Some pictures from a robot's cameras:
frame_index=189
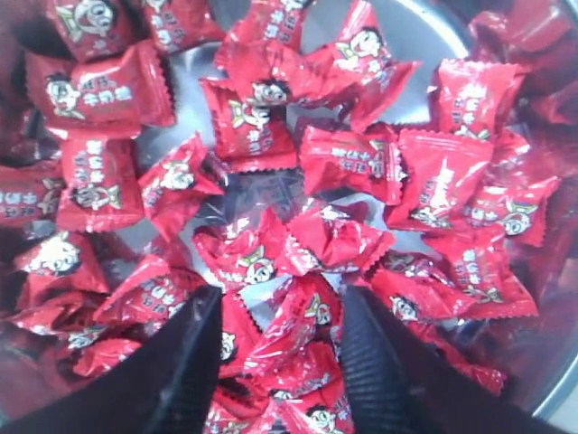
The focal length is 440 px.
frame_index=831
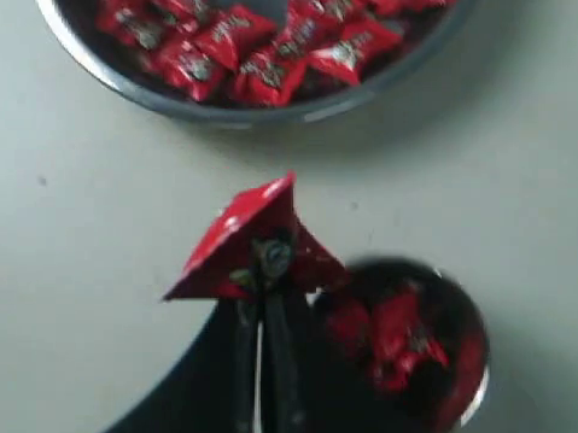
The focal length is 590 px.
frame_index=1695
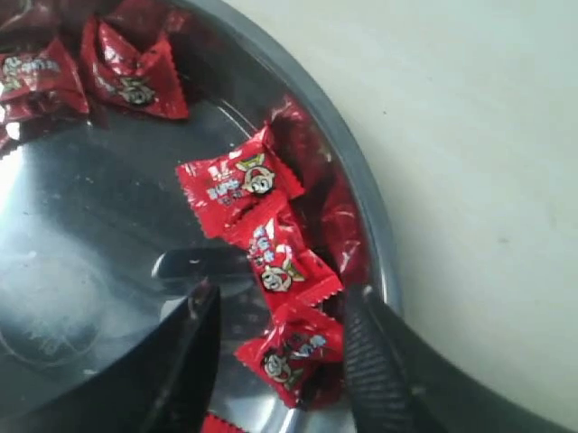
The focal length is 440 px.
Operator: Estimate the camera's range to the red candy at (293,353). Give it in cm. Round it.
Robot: 15 cm
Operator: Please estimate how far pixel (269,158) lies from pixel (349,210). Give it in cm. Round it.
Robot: 4 cm
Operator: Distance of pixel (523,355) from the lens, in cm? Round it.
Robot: 18 cm
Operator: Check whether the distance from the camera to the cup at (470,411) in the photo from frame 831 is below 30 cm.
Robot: yes
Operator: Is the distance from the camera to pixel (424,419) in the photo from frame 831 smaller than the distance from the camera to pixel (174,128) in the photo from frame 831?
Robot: yes
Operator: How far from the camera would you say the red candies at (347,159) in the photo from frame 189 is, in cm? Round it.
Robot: 15 cm
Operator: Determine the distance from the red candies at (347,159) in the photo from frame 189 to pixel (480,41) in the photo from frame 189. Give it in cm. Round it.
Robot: 6 cm
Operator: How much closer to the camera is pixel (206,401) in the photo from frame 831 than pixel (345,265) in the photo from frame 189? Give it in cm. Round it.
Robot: 9 cm
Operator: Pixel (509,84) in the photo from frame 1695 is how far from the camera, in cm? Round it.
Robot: 20 cm
